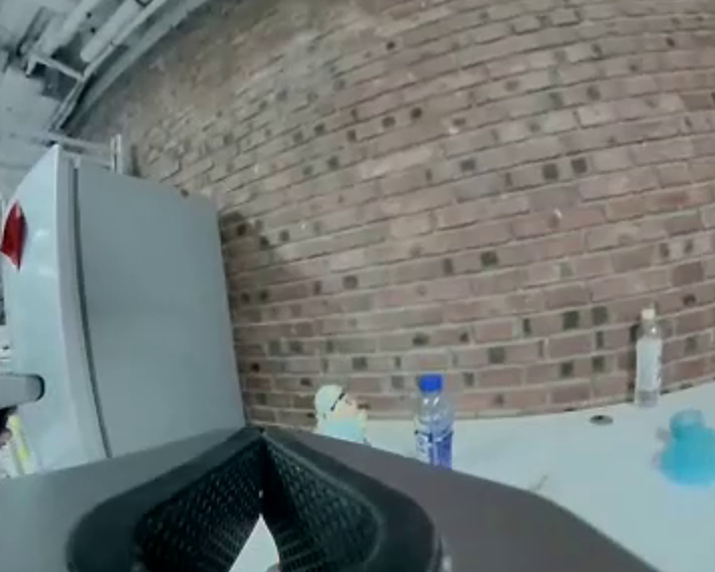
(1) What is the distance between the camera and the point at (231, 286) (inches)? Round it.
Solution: Approx. 38 inches
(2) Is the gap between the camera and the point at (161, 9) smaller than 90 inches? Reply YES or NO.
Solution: YES
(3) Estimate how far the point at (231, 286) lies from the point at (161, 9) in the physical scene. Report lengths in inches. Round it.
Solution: Approx. 60 inches
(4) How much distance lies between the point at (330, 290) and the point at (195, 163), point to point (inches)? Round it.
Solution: Approx. 29 inches
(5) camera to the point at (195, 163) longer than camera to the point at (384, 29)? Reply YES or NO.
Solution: YES
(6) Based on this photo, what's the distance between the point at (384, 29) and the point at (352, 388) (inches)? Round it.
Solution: Approx. 42 inches
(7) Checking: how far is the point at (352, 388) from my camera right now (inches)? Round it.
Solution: Approx. 35 inches
